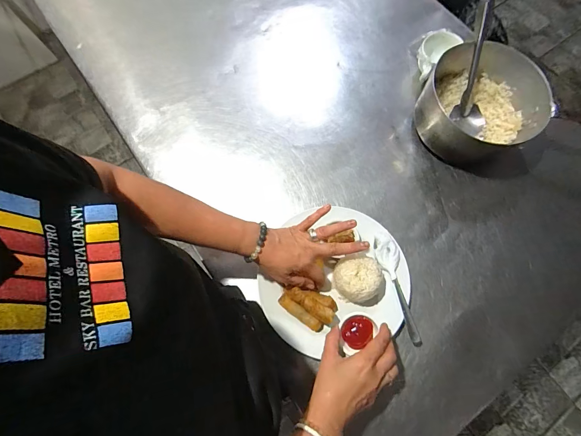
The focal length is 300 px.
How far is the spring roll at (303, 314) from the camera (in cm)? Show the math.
Endpoints: (280, 297), (320, 331)
True size ~ 8.7 cm
Size in the image = sqrt((320 - 280)**2 + (331 - 297)**2) = 52 px
Distance from the camera = focal length * true size / size in the image = 300 * 8.7 / 52 = 50.2 cm
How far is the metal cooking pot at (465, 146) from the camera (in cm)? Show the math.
Endpoints: (414, 105), (554, 104)
True size ~ 27.3 cm
Size in the image = sqrt((554 - 414)**2 + (105 - 104)**2) = 140 px
Distance from the camera = focal length * true size / size in the image = 300 * 27.3 / 140 = 58.5 cm
